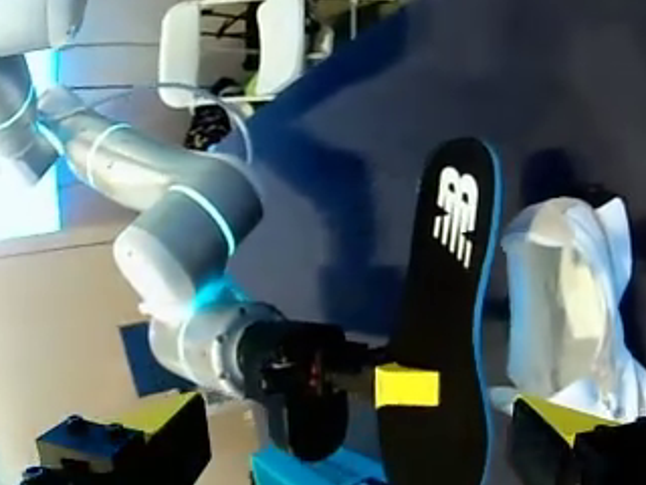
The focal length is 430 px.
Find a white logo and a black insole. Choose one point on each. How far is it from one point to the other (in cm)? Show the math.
White logo: pixel (457, 188), depth ~ 25.7 cm
Black insole: pixel (435, 447), depth ~ 24.7 cm
Offset across the image ~ 16.4 cm
Depth offset = 25.7 - 24.7 = 1.0 cm
Distance = sqrt(offset across the image**2 + depth offset**2) = sqrt(16.4**2 + 1.0**2) = 16.4 cm
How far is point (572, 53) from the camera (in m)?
0.34
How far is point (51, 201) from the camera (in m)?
1.52
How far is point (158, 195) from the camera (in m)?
0.45
